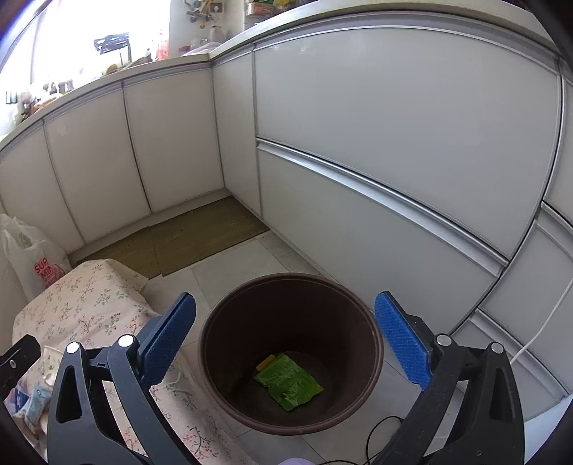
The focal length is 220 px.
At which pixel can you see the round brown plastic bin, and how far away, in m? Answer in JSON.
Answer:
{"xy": [215, 357], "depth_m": 0.285}

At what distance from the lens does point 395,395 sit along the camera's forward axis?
1.308 ft

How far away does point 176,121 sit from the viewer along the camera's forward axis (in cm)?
78.2

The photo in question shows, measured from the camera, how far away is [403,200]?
341 mm

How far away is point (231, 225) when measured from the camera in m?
0.981

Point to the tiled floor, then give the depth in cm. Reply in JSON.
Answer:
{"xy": [229, 261], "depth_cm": 80.4}

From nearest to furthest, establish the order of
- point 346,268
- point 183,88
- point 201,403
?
point 201,403, point 346,268, point 183,88

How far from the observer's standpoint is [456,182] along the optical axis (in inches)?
9.72

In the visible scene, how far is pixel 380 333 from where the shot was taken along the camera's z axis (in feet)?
0.884

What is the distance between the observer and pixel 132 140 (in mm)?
703

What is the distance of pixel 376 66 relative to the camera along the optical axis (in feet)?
0.865

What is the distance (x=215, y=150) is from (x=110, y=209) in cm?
58.5

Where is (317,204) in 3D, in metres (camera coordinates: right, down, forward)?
(0.078, -0.074, 0.549)

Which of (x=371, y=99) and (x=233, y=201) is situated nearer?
(x=371, y=99)

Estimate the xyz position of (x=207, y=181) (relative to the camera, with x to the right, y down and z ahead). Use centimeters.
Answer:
(-39.4, -25.9, 103.8)

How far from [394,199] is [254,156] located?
512mm

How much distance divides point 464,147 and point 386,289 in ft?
1.119

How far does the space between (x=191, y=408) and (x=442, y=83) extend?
59.0 centimetres

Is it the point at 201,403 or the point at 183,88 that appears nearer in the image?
the point at 201,403
